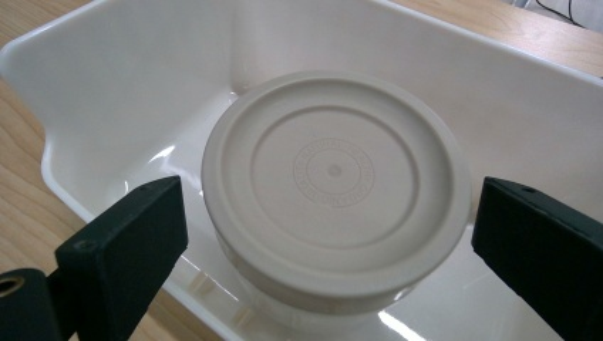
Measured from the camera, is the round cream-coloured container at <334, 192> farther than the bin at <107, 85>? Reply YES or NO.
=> NO
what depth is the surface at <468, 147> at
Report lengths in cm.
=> It's roughly 16.0 cm from the lens.
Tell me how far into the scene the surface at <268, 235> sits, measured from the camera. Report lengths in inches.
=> It's roughly 3.2 in from the lens.
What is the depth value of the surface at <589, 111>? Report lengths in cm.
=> Approximately 12.1 cm.
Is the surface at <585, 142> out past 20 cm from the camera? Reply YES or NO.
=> NO
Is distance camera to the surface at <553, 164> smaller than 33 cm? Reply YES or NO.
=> YES
